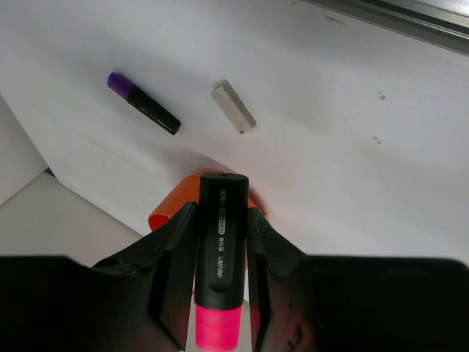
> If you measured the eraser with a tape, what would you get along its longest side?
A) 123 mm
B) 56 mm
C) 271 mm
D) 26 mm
B)
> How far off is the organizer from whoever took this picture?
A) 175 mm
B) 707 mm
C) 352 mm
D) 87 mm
C)
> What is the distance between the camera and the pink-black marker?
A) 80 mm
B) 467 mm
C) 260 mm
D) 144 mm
D)
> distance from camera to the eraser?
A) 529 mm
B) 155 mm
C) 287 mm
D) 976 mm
C)
